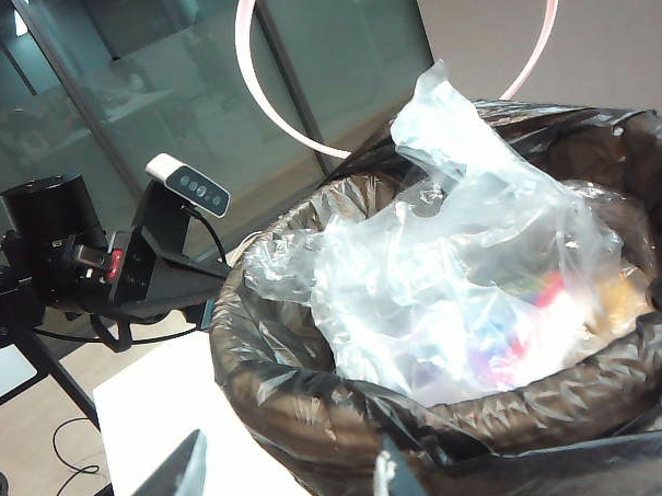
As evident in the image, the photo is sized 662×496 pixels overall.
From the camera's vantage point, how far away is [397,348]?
202 mm

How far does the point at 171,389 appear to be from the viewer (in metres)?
0.66

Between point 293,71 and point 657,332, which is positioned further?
point 293,71

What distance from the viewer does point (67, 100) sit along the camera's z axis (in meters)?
2.48

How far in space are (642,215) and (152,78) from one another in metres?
2.80

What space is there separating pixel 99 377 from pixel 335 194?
2185 mm

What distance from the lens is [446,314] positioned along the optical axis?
0.20 meters

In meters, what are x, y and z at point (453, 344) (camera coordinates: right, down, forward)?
(0.048, 0.038, 0.195)

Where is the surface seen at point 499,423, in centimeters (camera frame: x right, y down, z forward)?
(4.8, 5.0, 14.2)

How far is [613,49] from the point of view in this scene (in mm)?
547

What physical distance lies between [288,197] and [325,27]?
105.1 centimetres

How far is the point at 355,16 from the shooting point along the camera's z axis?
3.12m

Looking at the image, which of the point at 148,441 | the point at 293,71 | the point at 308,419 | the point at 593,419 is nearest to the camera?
the point at 593,419

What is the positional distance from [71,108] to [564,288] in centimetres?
276.8

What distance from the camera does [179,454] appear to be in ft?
0.29

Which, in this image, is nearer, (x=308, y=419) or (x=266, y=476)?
(x=308, y=419)

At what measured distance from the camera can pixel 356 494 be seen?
16.0cm
